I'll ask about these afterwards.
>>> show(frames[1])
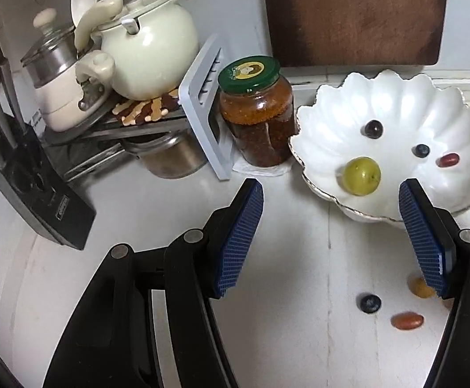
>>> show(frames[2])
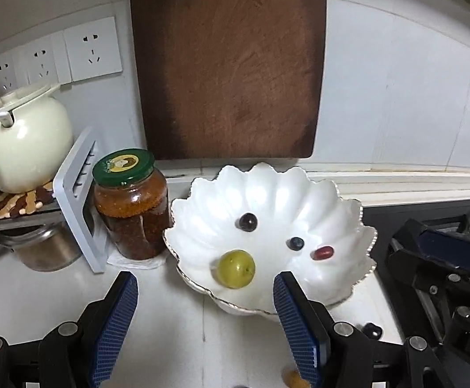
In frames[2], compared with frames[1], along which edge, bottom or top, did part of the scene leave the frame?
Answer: bottom
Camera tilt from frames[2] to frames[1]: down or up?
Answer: down
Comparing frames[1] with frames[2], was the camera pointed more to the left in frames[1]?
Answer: yes
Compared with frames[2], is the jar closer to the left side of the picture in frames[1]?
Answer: no
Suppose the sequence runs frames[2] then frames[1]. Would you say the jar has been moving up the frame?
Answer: yes
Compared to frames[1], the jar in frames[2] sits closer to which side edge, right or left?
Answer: left
